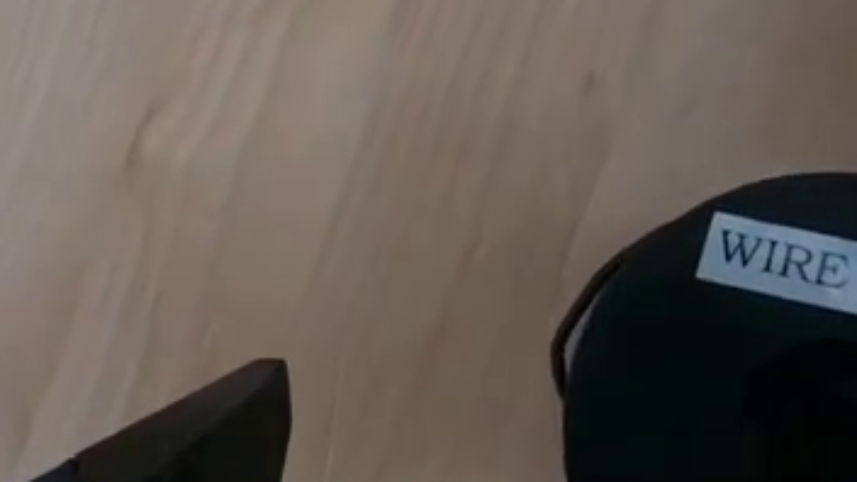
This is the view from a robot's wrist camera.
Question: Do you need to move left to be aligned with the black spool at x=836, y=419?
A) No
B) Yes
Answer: A

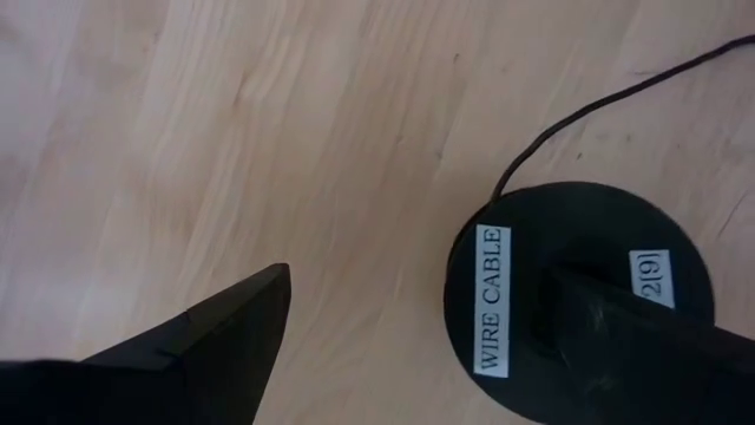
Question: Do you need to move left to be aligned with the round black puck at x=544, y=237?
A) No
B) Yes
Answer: A

